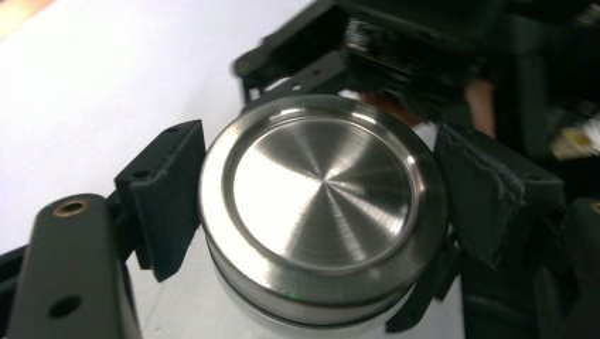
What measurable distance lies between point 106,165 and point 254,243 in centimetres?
24.2

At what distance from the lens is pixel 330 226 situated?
0.079m

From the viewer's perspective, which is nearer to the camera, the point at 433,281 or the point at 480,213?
the point at 480,213

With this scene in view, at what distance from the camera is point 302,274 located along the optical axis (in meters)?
0.072

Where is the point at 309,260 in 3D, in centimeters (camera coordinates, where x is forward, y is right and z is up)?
(7.4, 0.2, -2.2)

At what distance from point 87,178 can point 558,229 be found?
29.9 centimetres

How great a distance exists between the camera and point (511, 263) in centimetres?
7.5

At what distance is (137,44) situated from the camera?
1.175ft

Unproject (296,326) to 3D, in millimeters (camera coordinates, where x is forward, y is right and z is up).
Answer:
(76, -1, -39)

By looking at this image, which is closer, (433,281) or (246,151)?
(246,151)

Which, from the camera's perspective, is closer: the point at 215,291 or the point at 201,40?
the point at 215,291

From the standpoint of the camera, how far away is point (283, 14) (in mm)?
407

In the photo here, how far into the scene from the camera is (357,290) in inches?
2.77

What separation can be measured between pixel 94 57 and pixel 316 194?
375mm

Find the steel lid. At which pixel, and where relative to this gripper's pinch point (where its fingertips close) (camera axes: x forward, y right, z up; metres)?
(321, 201), offset (-0.025, 0.001, -0.013)

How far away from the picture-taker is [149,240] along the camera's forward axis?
76 mm

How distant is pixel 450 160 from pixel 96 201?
9.6 centimetres

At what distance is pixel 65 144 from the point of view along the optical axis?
272mm
